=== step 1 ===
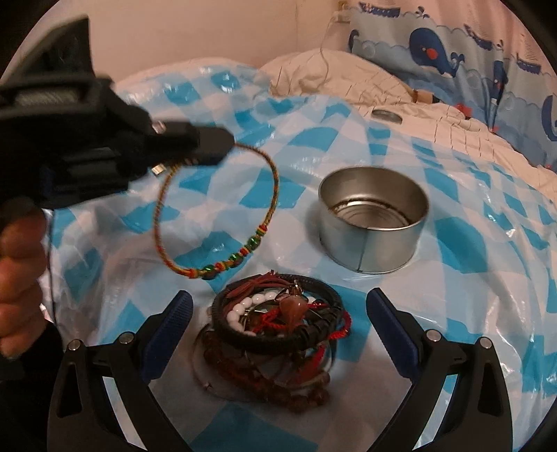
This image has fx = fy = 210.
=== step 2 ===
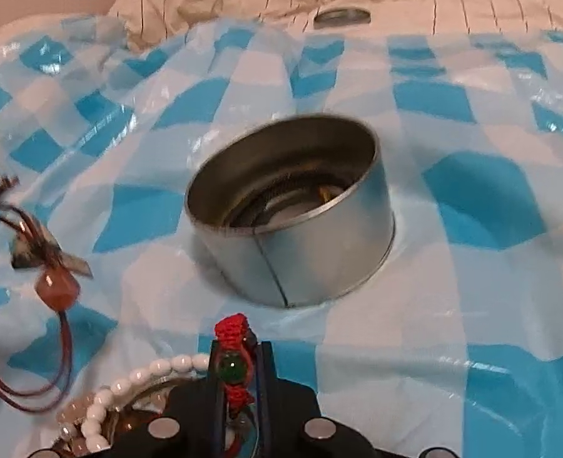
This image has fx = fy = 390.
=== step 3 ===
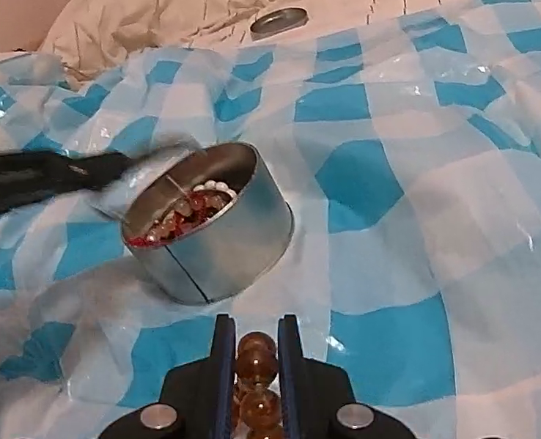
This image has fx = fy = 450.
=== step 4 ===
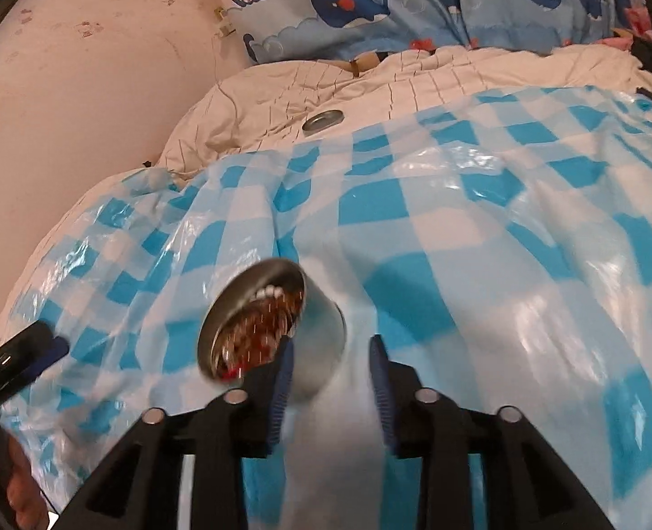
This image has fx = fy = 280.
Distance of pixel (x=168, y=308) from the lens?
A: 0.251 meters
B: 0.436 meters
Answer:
A
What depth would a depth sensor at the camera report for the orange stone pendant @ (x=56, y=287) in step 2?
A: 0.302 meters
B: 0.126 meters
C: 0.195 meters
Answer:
B
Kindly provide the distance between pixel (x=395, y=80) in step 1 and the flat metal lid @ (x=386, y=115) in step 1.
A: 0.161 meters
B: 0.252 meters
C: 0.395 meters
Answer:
C
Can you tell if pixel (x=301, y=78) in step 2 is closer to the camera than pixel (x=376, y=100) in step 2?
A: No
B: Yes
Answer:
A
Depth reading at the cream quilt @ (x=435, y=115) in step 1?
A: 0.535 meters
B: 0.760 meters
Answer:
A
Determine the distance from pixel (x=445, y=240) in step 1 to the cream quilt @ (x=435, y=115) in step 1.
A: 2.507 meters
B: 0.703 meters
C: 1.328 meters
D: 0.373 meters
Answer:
B
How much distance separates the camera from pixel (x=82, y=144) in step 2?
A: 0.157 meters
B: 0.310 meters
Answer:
B
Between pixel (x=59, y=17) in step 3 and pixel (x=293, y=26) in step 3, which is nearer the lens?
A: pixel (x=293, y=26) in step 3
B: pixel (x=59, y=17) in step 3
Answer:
A
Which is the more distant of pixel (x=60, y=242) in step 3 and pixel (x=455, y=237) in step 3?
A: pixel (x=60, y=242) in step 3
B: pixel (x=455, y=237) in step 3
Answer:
A
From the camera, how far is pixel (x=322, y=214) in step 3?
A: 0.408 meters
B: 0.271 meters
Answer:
B
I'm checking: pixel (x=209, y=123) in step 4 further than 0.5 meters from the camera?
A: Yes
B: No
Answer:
A
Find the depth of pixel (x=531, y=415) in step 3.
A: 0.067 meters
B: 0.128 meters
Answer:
B
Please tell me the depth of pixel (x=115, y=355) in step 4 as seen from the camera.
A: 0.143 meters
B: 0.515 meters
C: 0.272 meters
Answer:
C
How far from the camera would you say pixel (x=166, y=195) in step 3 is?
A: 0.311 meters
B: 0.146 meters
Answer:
A
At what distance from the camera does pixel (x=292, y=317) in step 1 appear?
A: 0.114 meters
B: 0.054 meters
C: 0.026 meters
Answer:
A
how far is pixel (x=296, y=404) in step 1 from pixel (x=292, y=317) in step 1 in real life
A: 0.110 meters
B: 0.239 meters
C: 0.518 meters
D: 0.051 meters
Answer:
D
